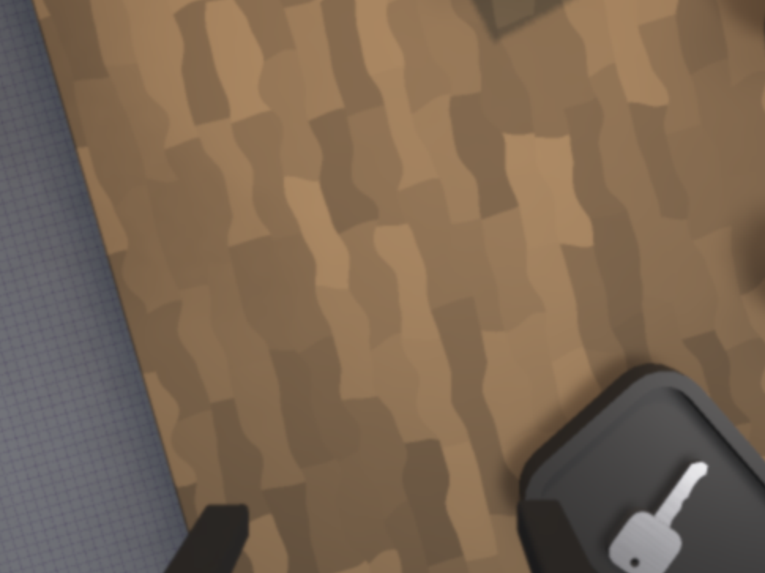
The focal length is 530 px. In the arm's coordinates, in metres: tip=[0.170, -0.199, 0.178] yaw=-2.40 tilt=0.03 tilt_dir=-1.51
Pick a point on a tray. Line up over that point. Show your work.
Tray: pixel (718, 516)
Going straight down, the gripper lands at: (389, 355)
Gap right in the image ~ 0.135 m
Gap up in the image ~ -0.068 m
Image right, in the arm's axes = (cos(yaw), sin(yaw)) = (cos(-2.40), sin(-2.40)) = (-0.737, -0.675)
Image up, in the arm's axes = (-sin(yaw), cos(yaw)) = (0.675, -0.737)
Move = gap right * image right + gap up * image up = 0.135 * (-0.737, -0.675) + (-0.068) * (0.675, -0.737) = (-0.145, -0.041) m
New position = tip + move = (0.170, -0.199) + (-0.145, -0.041) = (0.025, -0.240) m
Distance to move = sqrt((-0.145)**2 + (-0.041)**2) = 0.151 m
Already lined up (within 0.02 m)? 0.151 >= 0.02, so no
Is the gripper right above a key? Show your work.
Key: pixel (653, 531)
Going straight down, the gripper lands at: (389, 355)
Gap right in the image ~ 0.106 m
Gap up in the image ~ -0.072 m
Image right, in the arm's axes = (cos(yaw), sin(yaw)) = (cos(-2.40), sin(-2.40)) = (-0.737, -0.675)
Image up, in the arm's axes = (-sin(yaw), cos(yaw)) = (0.675, -0.737)
Move = gap right * image right + gap up * image up = 0.106 * (-0.737, -0.675) + (-0.072) * (0.675, -0.737) = (-0.127, -0.018) m
New position = tip + move = (0.170, -0.199) + (-0.127, -0.018) = (0.043, -0.217) m
Distance to move = sqrt((-0.127)**2 + (-0.018)**2) = 0.128 m
Lined up (within 0.02 m)? 0.128 >= 0.02, so no
